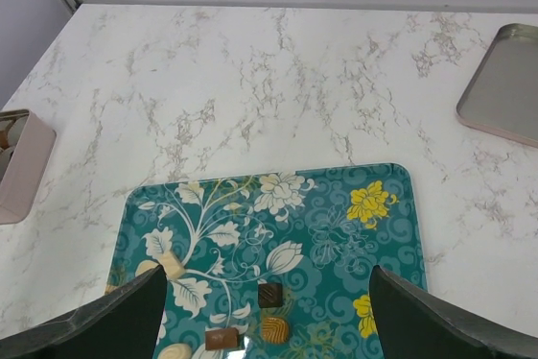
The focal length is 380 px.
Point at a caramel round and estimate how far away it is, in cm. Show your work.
Location: (275, 330)
Edge pixels: (261, 330), (289, 330)
Size in the image = 289 - 261 = 28 px
Actual size ≈ 2.9 cm
Depth = focal length * actual size / size in the image = 380 * 2.9 / 28 = 39.4 cm
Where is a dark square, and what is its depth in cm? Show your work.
Location: (269, 295)
Edge pixels: (270, 282), (270, 307)
Size in the image = 307 - 282 = 25 px
Actual size ≈ 2.7 cm
Depth = focal length * actual size / size in the image = 380 * 2.7 / 25 = 41.0 cm
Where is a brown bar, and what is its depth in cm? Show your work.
Location: (222, 338)
Edge pixels: (205, 339), (240, 338)
Size in the image = sqrt((240 - 205)^2 + (339 - 338)^2) = 35 px
Actual size ≈ 3.9 cm
Depth = focal length * actual size / size in the image = 380 * 3.9 / 35 = 42.3 cm
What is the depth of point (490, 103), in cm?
47.7
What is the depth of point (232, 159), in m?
0.53
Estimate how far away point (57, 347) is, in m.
0.07
